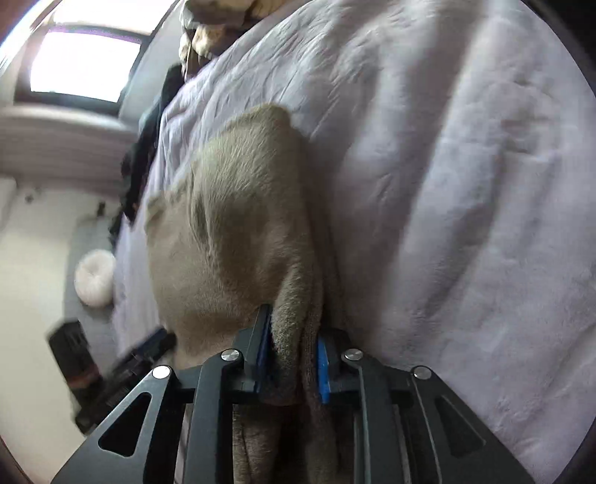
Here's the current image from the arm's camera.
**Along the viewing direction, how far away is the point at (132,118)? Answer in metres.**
Approximately 1.204 m.

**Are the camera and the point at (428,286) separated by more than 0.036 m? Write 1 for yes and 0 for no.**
1

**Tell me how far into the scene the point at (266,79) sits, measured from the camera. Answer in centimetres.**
Roughly 13.6 cm.

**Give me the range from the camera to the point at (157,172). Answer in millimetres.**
Its depth is about 478 mm.

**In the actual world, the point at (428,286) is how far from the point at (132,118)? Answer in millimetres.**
Approximately 2007 mm.

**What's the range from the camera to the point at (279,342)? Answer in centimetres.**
8.2 cm.

